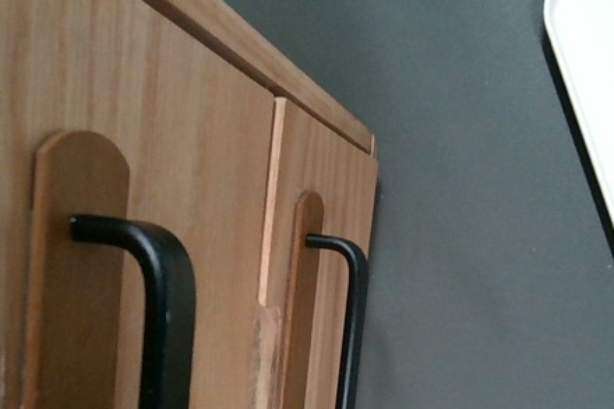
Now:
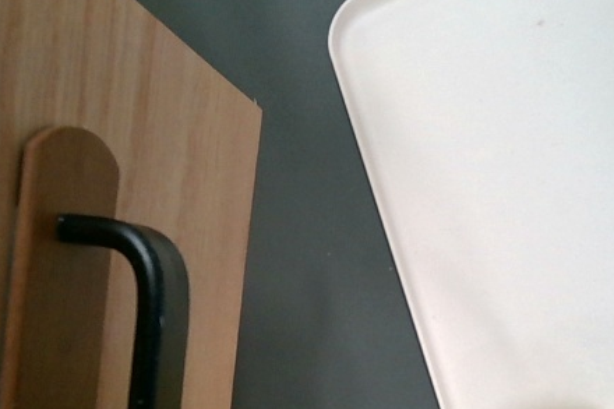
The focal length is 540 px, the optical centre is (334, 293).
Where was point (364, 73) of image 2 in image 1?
[584, 43]
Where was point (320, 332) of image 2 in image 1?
[524, 334]
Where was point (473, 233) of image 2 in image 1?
out of view
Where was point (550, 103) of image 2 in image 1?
out of view
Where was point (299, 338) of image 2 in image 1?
[498, 340]
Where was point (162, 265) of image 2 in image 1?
moved
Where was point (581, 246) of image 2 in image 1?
out of view
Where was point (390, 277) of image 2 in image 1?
[611, 274]
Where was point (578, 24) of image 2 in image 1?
out of view
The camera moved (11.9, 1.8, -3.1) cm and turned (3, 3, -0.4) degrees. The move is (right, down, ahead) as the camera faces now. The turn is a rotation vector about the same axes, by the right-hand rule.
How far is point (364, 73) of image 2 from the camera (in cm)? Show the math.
Match in image 1: (584, 43)
Lens distortion: small
With the camera's turn undone = (584, 43) rotated by (-3, -3, 0.4) degrees = (547, 83)
Disparity in x = 547 - 364 = 183 px
Pixels from centre = 547 - 334 = 213 px
Depth = (focal length * move right - pixels from centre * move ahead) / disparity = (540 * 11.9 - 213 * (-3.1)) / 183 = (6426 - (-660.3)) / 183 = 7086.3 / 183 = 38.7 cm
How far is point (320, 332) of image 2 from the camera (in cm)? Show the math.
Match in image 1: (524, 334)
Lens distortion: small
With the camera's turn undone = (524, 334) rotated by (-3, -3, 0.4) degrees = (493, 363)
Disparity in x = 493 - 320 = 173 px
Pixels from centre = 493 - 334 = 159 px
Depth = (focal length * move right - pixels from centre * move ahead) / disparity = (540 * 11.9 - 159 * (-3.1)) / 173 = (6426 - (-492.9)) / 173 = 6918.9 / 173 = 40.0 cm
